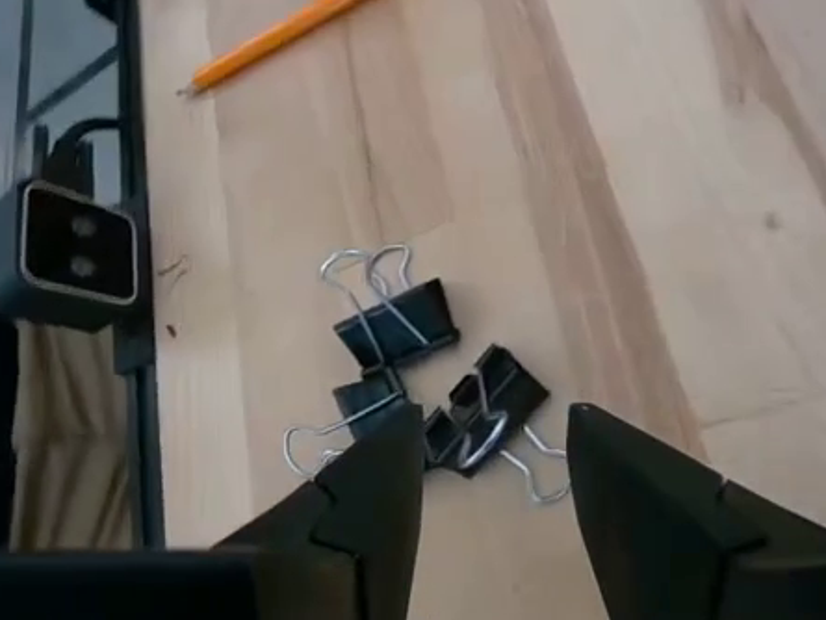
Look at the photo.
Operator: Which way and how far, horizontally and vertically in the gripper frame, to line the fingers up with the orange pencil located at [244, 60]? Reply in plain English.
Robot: The alignment correction needed for the orange pencil located at [244, 60] in the tool frame is 8.8 cm to the left and 7.1 cm up.
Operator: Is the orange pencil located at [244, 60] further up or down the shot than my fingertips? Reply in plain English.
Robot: In the shot, the orange pencil located at [244, 60] appears further up.
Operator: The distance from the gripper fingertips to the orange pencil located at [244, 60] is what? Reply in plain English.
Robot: The separation between the fingertips and the orange pencil located at [244, 60] measures 20.2 cm.
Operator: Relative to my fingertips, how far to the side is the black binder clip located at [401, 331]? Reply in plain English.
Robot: The side-to-side move that centers the gripper on the black binder clip located at [401, 331] is 2.0 cm to the left.
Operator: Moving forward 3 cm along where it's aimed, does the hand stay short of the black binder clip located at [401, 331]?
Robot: yes
